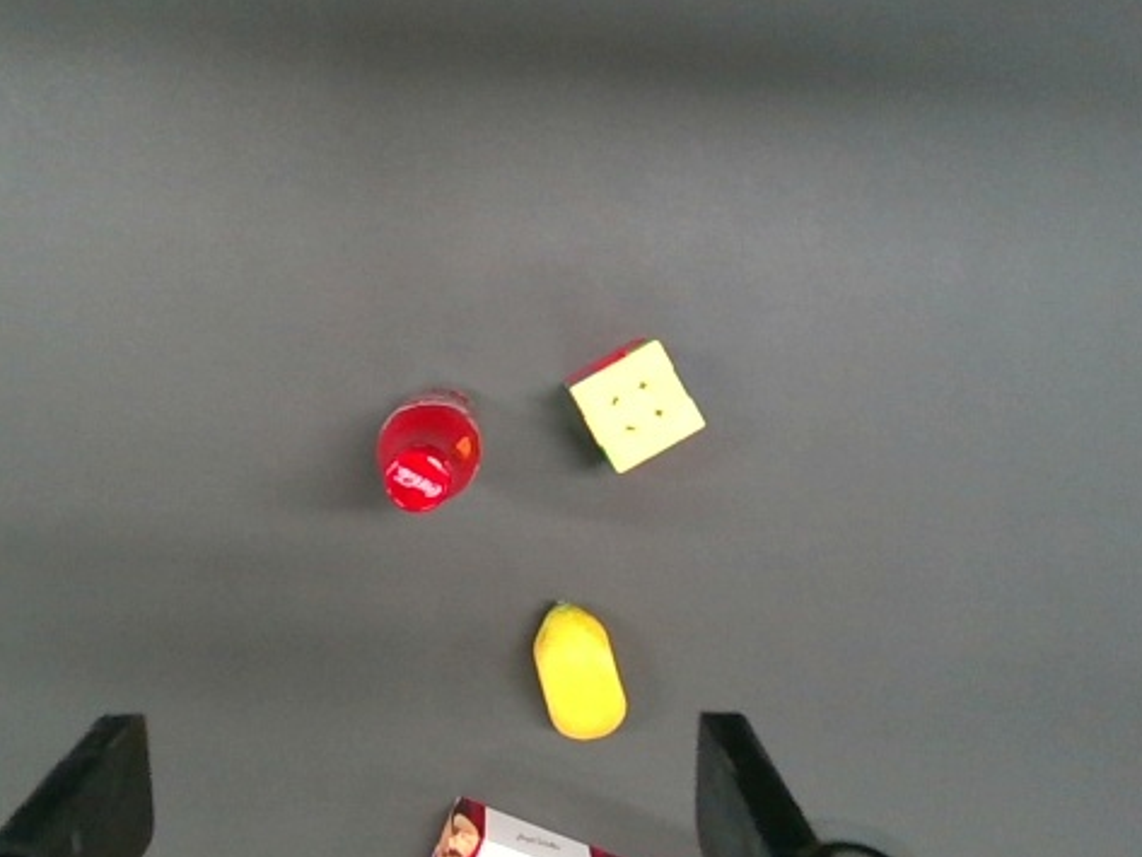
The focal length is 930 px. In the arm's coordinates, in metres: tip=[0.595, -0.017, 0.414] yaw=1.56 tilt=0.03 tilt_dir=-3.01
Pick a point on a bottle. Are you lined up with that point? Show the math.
Bottle: at (430, 440)
Where the gripper would land: (456, 474)
Error right in the picture ≈ -0.011 m
Error up in the picture ≈ 0.015 m
Picture right, in the arm's axes = (cos(yaw), sin(yaw)) = (cos(1.56), sin(1.56)) = (0.011, 1.000)
Picture up, in the arm's axes = (-sin(yaw), cos(yaw)) = (-1.000, 0.011)
Move = error right × picture right + error up × picture up = -0.011 × (0.011, 1.000) + 0.015 × (-1.000, 0.011) = (-0.015, -0.011) m
Target = tip + move = (0.595, -0.017) + (-0.015, -0.011) = (0.580, -0.028) m
Distance to move = √((-0.015)² + (-0.011)²) = 0.019 m
Lined up (within 0.02 m)? 0.019 < 0.02, so yes
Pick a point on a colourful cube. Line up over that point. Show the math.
Colourful cube: at (636, 404)
Where the gripper would land: (456, 474)
Error right in the picture ≈ 0.098 m
Error up in the picture ≈ 0.021 m
Picture right, in the arm's axes = (cos(yaw), sin(yaw)) = (cos(1.56), sin(1.56)) = (0.011, 1.000)
Picture up, in the arm's axes = (-sin(yaw), cos(yaw)) = (-1.000, 0.011)
Move = error right × picture right + error up × picture up = 0.098 × (0.011, 1.000) + 0.021 × (-1.000, 0.011) = (-0.020, 0.098) m
Target = tip + move = (0.595, -0.017) + (-0.020, 0.098) = (0.575, 0.081) m
Distance to move = √((-0.020)² + 0.098²) = 0.100 m
Lined up to begin with (within 0.02 m)? 0.100 ≥ 0.02, so no
